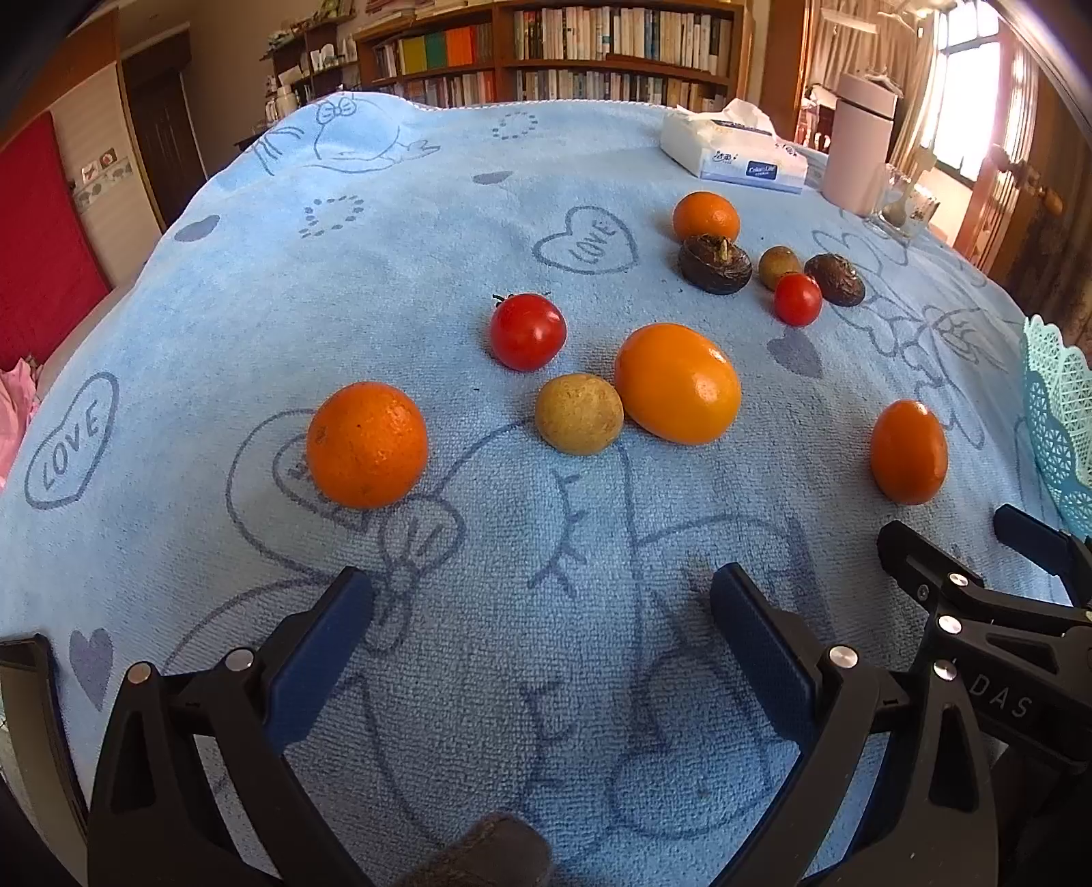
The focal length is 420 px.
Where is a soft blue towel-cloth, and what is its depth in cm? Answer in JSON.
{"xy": [544, 666], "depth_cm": 9.7}
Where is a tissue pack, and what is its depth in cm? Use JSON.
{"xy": [734, 146], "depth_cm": 26.7}
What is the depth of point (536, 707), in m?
0.091
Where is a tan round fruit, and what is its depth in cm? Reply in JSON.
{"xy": [578, 411], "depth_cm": 12.1}
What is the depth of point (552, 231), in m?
0.221
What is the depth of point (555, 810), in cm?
7.4
